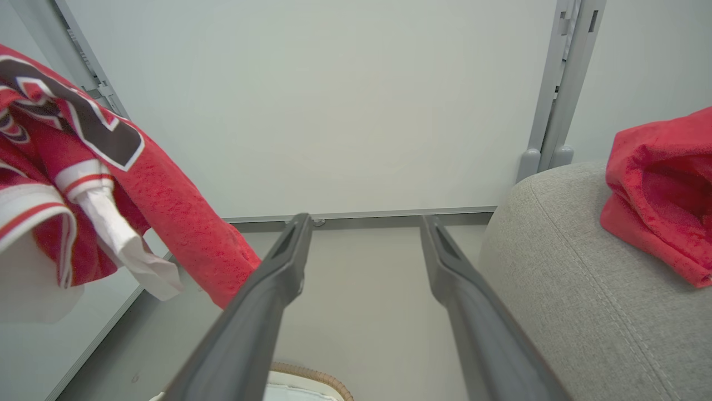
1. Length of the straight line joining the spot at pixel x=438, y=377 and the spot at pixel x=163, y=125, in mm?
Roughly 829 millimeters in a straight line.
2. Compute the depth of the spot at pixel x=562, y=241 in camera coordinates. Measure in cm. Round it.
It's about 28 centimeters away.
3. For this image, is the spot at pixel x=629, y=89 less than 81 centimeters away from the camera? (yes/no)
Yes.
